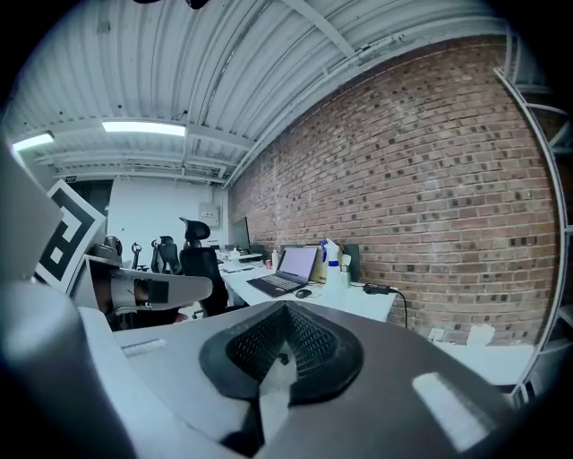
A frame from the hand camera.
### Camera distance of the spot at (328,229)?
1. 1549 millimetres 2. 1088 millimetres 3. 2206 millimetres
2. 1088 millimetres

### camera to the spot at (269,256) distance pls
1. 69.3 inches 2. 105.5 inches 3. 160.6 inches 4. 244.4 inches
1. 69.3 inches

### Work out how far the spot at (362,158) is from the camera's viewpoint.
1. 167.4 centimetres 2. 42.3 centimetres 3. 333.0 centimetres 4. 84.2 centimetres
4. 84.2 centimetres

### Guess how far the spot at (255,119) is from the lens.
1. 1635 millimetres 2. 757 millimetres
1. 1635 millimetres

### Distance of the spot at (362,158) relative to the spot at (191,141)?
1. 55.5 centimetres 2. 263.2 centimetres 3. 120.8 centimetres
2. 263.2 centimetres

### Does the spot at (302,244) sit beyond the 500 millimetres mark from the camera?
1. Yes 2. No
1. Yes

